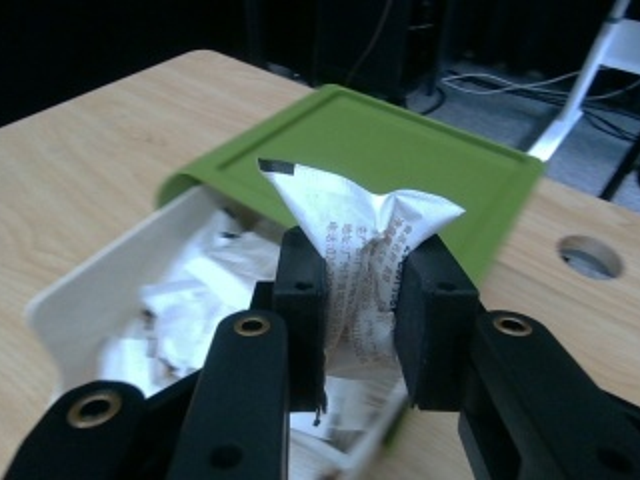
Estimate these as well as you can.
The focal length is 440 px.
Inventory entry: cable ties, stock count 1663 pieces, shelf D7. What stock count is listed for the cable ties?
The listed stock count is 1663 pieces.
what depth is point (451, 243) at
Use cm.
18.3 centimeters
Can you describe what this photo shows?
A black gripper holds a crinkled white packet with printed text above a white container of similar packets, with a green lid beside it on a light wooden table.
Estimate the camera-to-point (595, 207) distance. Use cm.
40.0 centimeters
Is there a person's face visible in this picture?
No, there is no face in view.
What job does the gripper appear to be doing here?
Picking up or moving a small packet
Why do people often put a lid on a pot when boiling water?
A lid keeps the heat in, so the water boils faster.
